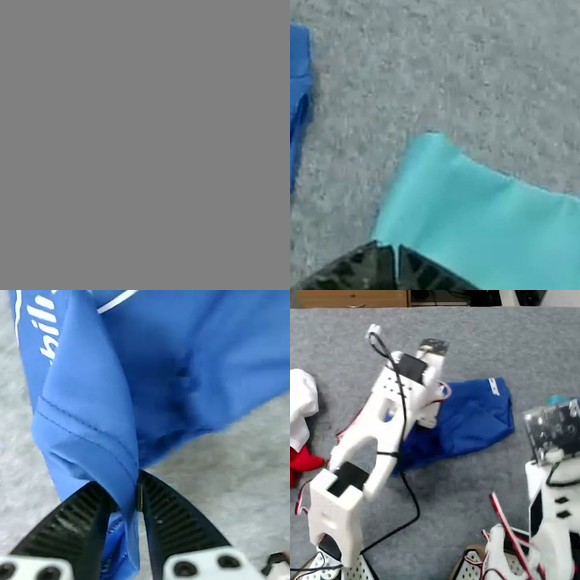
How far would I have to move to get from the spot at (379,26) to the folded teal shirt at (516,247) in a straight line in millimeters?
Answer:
Approximately 182 mm.
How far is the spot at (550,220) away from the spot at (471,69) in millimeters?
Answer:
Approximately 132 mm.
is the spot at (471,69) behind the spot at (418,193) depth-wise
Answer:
Yep.
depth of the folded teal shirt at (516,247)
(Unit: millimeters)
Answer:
Approximately 427 mm.
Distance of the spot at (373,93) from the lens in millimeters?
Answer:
Approximately 443 mm.
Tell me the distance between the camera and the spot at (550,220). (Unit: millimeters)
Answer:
Approximately 446 mm.
